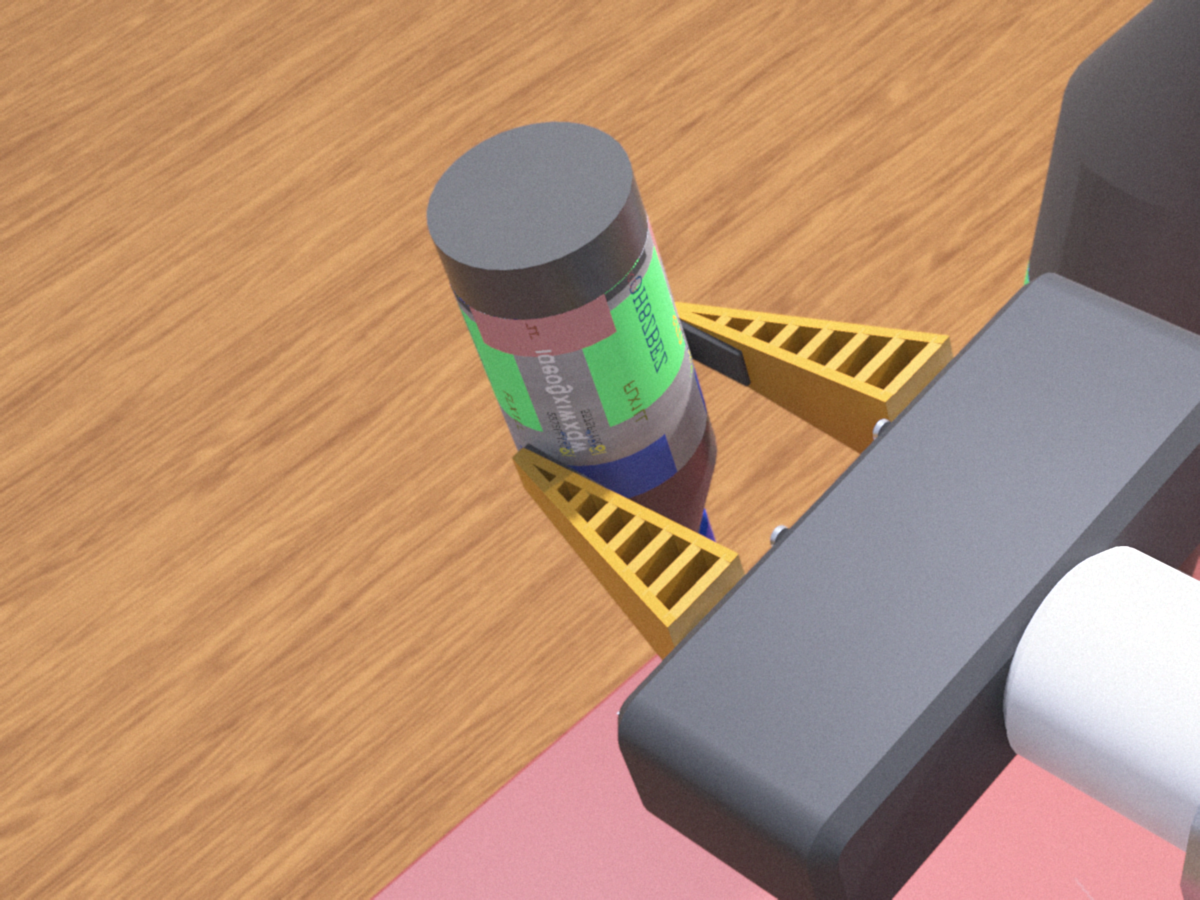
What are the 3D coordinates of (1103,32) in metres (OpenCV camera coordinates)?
(0.487, -0.404, 2.259)

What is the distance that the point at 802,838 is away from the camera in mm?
432

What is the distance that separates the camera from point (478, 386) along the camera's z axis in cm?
197.7

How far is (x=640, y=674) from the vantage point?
0.899 metres

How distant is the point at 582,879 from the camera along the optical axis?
0.843m

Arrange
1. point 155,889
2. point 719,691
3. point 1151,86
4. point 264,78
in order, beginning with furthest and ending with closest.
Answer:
point 264,78 → point 155,889 → point 1151,86 → point 719,691

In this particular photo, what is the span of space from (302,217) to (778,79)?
474 mm

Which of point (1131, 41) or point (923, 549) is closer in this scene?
point (923, 549)

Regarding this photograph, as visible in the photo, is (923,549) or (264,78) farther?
(264,78)

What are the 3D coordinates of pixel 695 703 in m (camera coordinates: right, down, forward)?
(0.019, 0.049, 0.455)

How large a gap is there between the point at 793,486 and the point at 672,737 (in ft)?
4.805

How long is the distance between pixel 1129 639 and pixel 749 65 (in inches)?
72.38

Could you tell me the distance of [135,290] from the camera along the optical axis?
2.046 metres

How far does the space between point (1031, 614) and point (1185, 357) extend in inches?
2.75

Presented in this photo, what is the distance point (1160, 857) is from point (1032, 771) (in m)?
0.056

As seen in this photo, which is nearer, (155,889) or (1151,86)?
(1151,86)

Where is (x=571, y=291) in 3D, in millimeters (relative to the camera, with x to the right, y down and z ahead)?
(-6, -33, 488)

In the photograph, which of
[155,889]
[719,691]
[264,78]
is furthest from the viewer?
[264,78]

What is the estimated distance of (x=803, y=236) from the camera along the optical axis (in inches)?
82.17

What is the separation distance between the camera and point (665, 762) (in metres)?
0.453

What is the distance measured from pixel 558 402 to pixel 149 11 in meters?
1.865

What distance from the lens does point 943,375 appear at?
495 millimetres

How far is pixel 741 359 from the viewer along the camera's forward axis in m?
0.534
